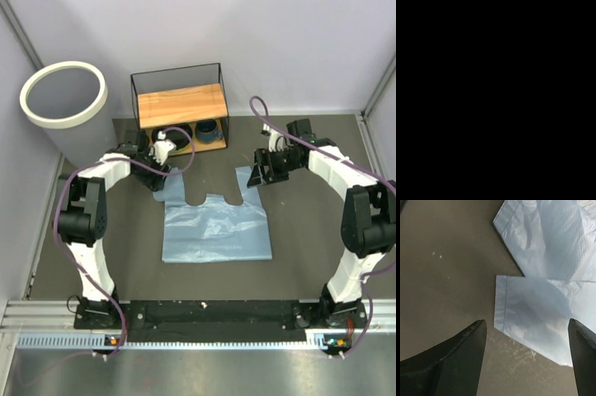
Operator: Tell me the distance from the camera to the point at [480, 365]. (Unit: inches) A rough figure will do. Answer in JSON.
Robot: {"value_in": 5}
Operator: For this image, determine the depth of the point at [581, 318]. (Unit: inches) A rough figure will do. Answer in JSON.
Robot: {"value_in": 6}
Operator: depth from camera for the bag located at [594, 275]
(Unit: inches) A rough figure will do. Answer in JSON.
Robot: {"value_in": 6}
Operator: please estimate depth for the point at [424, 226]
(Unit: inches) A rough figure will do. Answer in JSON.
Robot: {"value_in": 6}
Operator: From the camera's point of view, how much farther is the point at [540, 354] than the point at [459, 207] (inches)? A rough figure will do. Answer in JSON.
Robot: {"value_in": 1}
